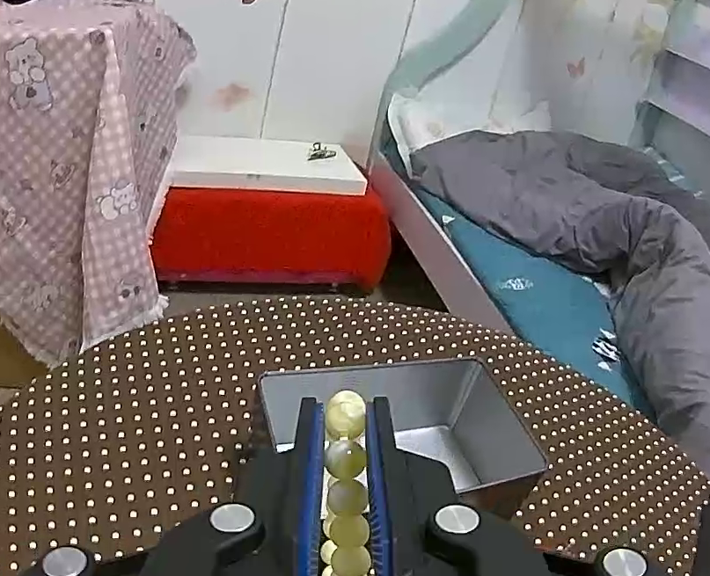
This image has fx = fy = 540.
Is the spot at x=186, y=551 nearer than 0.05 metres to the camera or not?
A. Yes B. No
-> B
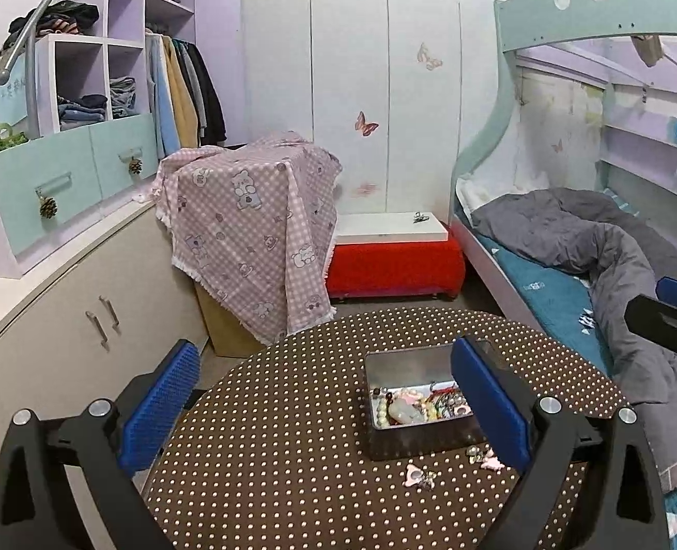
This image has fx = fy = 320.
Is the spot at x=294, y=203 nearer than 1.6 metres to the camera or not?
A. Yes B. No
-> A
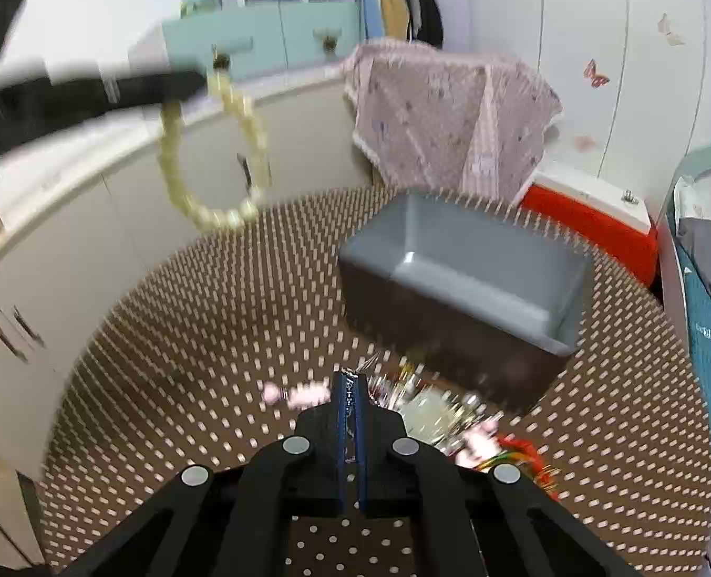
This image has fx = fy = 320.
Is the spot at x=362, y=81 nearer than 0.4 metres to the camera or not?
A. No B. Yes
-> A
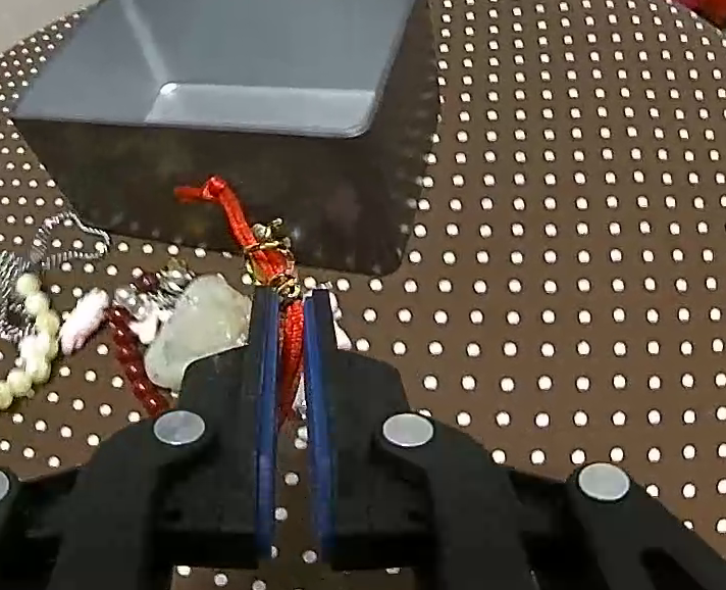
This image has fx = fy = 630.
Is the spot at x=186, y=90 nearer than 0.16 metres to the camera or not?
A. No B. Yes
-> A
